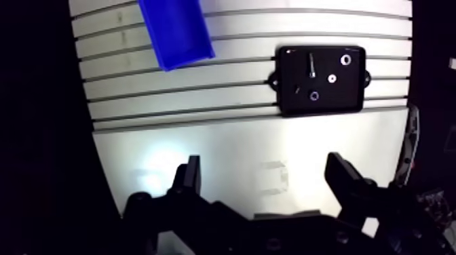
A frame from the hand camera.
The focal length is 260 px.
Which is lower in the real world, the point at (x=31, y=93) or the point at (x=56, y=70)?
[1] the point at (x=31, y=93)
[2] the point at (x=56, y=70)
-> [2] the point at (x=56, y=70)
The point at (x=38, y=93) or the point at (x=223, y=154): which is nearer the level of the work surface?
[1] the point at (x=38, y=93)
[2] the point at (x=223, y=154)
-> [2] the point at (x=223, y=154)
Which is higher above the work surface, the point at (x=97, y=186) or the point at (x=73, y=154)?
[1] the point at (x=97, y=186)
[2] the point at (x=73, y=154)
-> [2] the point at (x=73, y=154)
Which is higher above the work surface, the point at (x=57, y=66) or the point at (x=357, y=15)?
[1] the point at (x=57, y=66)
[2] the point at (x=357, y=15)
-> [1] the point at (x=57, y=66)
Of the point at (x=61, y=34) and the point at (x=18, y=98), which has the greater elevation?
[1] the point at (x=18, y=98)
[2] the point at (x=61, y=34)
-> [1] the point at (x=18, y=98)
